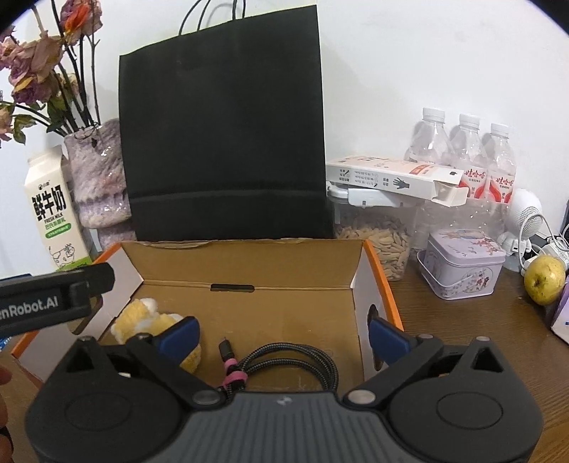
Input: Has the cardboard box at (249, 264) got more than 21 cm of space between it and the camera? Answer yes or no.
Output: yes
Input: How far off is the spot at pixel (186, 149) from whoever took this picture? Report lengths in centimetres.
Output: approximately 26.9 cm
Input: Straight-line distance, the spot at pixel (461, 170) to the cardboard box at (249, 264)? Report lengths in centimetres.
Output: approximately 29.0 cm
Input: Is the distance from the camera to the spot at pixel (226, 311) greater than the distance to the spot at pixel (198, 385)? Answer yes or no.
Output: yes
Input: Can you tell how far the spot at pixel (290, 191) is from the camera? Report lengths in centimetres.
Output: approximately 27.5 cm
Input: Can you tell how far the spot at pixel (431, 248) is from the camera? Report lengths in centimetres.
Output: approximately 31.4 cm
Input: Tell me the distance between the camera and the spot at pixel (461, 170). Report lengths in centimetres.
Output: approximately 26.1 cm
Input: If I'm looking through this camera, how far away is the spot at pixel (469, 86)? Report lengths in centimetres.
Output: approximately 26.5 cm
